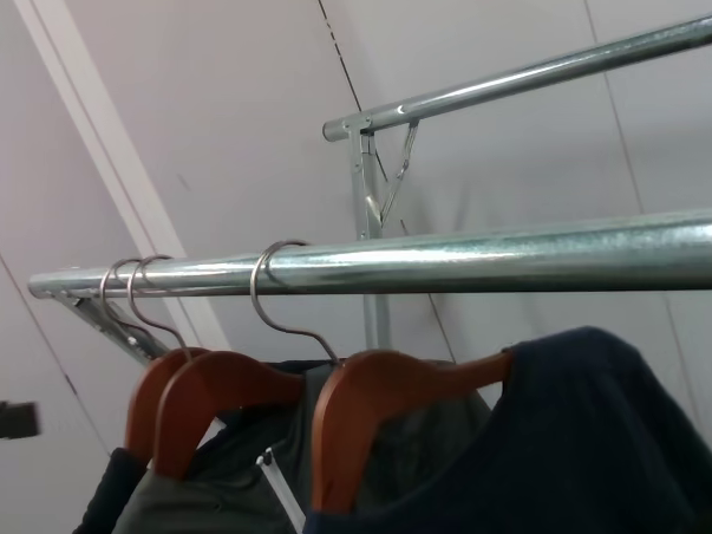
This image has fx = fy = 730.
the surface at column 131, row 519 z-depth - 0.50 m
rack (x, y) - column 479, row 262
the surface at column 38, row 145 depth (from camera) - 1.06 m
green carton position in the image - not visible
